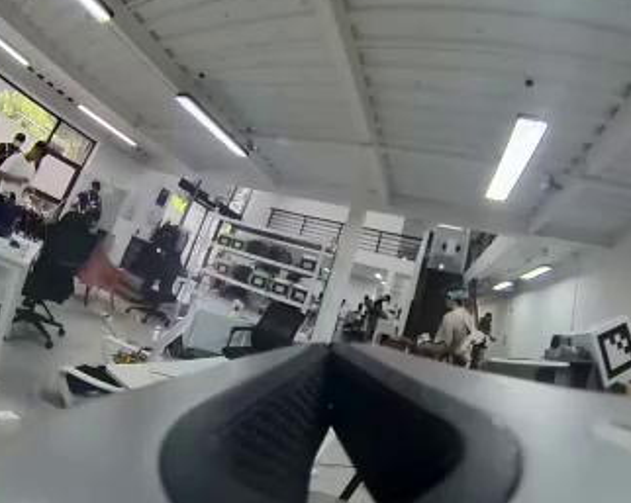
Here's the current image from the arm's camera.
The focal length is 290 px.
How far off is the spot at pixel (x=579, y=224) from whoever took this picture? Use m. Just the number.

3.11

what is distance of the spot at pixel (x=110, y=263) to the camera
Use m. Just the number.

3.75

What's the range from the camera to the spot at pixel (x=571, y=214)? Use m. Just the number.

2.96

What's the depth to the spot at pixel (x=408, y=212)? Use m. Just the number.

4.15

Give me the range from the camera to the spot at pixel (x=443, y=118). Use m. Just the number.

2.28

i need the depth for the spot at pixel (x=73, y=245)
Use m. Just the number.

2.34

Please report the distance between the lens and the spot at pixel (x=390, y=12). Use m. Just the number.

1.44

